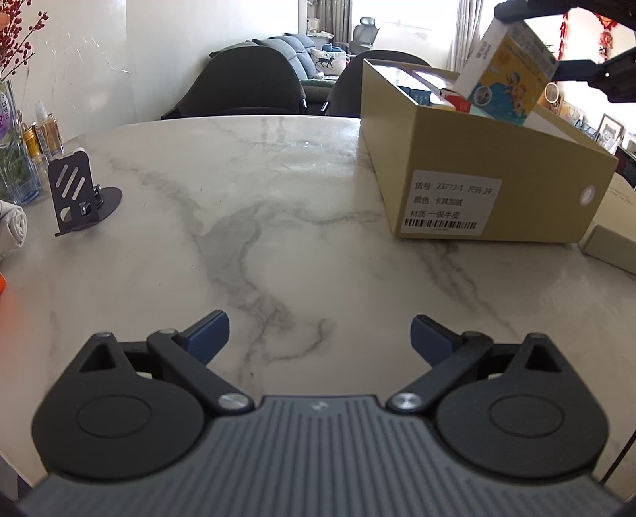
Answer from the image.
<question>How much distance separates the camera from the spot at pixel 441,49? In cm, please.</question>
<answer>358.2</answer>
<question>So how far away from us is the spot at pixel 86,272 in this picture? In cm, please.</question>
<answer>20.1</answer>
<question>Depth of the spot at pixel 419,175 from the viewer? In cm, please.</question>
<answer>19.9</answer>
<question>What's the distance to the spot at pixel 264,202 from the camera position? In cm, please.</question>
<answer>27.9</answer>
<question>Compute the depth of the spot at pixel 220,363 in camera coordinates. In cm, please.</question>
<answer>15.8</answer>
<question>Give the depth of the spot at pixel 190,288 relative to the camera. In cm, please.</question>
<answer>19.8</answer>
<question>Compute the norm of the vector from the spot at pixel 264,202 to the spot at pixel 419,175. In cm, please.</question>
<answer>14.8</answer>
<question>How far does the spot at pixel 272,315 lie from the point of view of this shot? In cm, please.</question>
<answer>18.6</answer>
